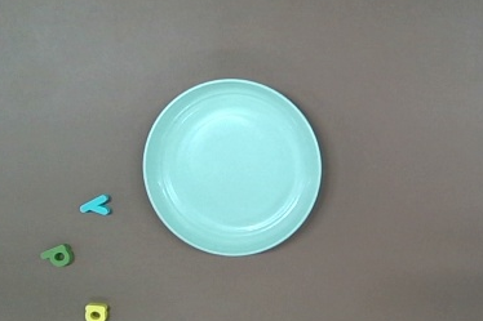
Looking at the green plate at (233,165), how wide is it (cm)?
20.0 centimetres

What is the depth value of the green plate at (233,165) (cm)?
57.2 centimetres

